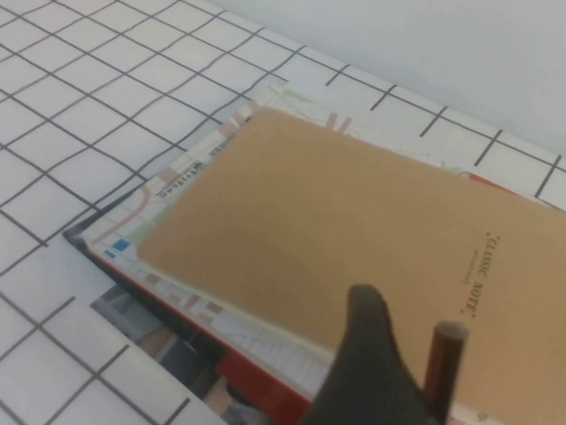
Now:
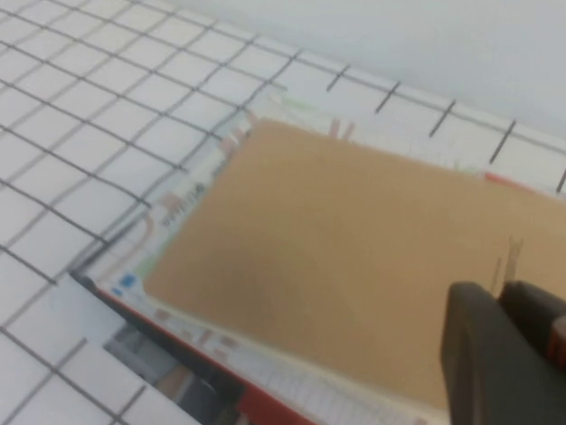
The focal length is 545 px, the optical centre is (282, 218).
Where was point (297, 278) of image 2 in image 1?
[284, 254]
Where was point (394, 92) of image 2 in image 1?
[390, 93]
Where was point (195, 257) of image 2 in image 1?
[188, 226]
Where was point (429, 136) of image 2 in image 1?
[420, 136]
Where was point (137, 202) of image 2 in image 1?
[133, 175]
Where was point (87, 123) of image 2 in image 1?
[89, 96]
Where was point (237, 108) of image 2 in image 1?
[238, 94]
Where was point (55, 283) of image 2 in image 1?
[45, 244]
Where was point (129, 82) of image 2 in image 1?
[134, 61]
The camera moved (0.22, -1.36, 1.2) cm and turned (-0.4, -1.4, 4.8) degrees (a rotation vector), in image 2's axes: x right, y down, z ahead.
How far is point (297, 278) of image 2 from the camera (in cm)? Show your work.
Same point in image 1: (284, 254)
Lens distortion: small
Corrected for the turn = (284, 254) rotated by (0.4, 1.4, -4.8) degrees = (300, 249)
Shift in y = 249 - 278 = -29 px
Pixels from centre = 249 - 218 = 31 px
Depth = (focal length * move down - pixels from centre * move ahead) / shift = (545 * (-1.36) - 31 * 1.2) / (-29) = (-741.2 - 37.2) / (-29) = -778.4 / (-29) = 26.8 cm
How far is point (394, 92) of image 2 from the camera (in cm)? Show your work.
Same point in image 1: (390, 93)
Lens distortion: small
Corrected for the turn = (390, 93) rotated by (0.4, 1.4, -4.8) degrees = (393, 79)
Shift in y = 79 - 92 = -13 px
Pixels from centre = 79 - 218 = -139 px
Depth = (focal length * move down - pixels from centre * move ahead) / shift = (545 * (-1.36) - (-139) * 1.2) / (-13) = (-741.2 - (-166.8)) / (-13) = -574.4 / (-13) = 44.2 cm
